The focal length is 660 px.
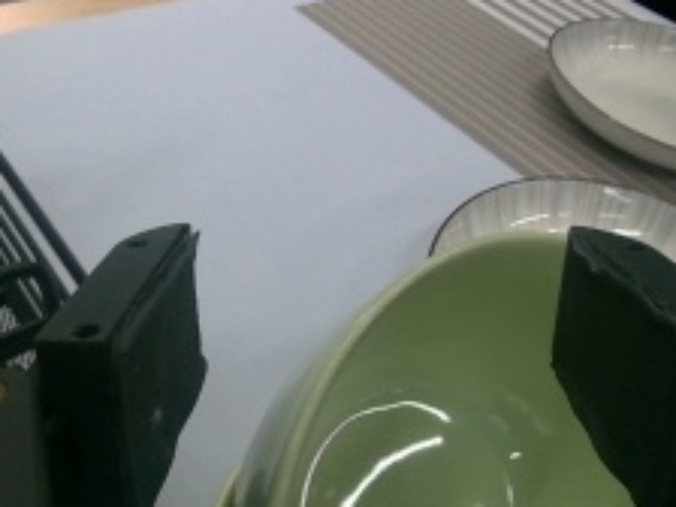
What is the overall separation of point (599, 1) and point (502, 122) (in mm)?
260

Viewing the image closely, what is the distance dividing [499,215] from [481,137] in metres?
0.116

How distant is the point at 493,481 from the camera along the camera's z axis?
18.3 centimetres

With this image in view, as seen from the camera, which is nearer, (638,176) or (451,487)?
(451,487)

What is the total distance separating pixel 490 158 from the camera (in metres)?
0.407

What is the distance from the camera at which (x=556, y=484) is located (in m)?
0.178

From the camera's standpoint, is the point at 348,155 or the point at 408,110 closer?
the point at 348,155

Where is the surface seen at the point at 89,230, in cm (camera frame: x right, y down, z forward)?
(-12.1, -1.1, 31.8)

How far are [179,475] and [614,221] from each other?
243 millimetres

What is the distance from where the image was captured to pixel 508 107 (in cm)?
45.3

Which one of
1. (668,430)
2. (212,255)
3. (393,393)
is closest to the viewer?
(668,430)

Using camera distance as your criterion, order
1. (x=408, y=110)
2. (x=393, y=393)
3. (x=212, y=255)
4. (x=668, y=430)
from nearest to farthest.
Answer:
1. (x=668, y=430)
2. (x=393, y=393)
3. (x=212, y=255)
4. (x=408, y=110)

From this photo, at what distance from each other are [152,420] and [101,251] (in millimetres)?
243

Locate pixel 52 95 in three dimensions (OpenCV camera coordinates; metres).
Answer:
(-0.170, -0.094, 0.393)

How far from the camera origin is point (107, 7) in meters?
0.497

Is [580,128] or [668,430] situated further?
[580,128]

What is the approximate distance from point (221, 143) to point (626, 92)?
0.299 meters

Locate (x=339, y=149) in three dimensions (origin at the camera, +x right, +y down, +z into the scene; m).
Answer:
(0.001, -0.062, 0.393)

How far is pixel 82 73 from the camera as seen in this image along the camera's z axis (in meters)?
0.413

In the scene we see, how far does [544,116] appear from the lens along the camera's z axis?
453 millimetres

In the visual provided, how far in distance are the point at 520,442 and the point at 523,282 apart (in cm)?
6.6

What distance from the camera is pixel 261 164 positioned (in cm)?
37.2

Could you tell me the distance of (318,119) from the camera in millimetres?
412
